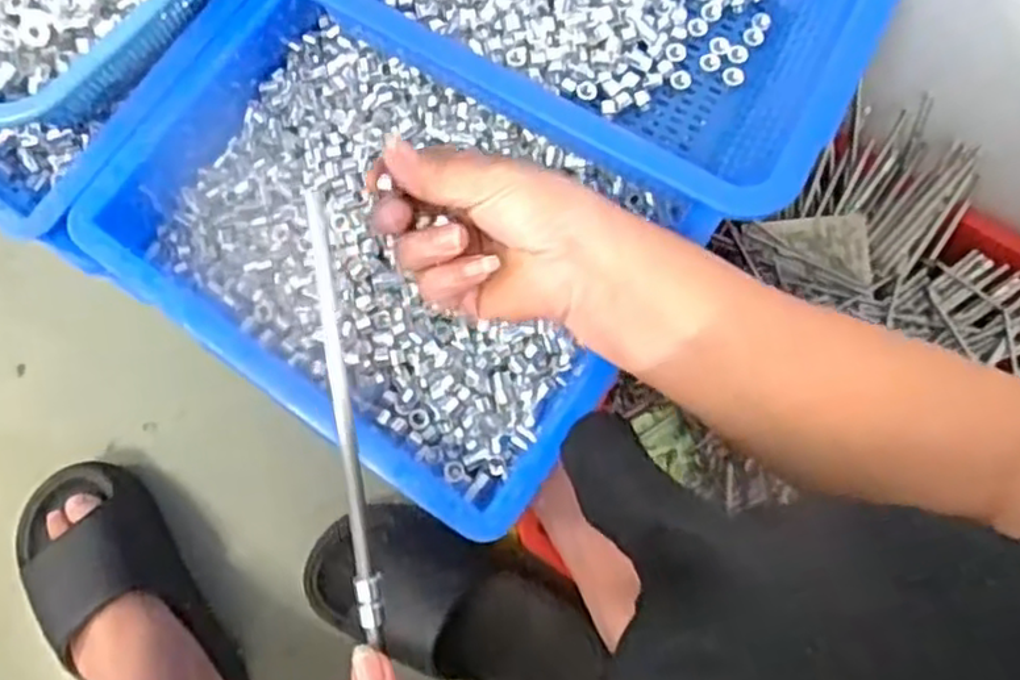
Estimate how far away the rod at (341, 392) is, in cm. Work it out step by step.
Edges: (310, 187), (377, 650)
Actual span ≈ 20.0 cm
Span in the image = √((377 - 310)² + (650 - 187)²) = 468 px
Focal length ≈ 830 px
Distance = focal length × actual span / span in the image = 830 × 20.0 / 468 = 35.5 cm
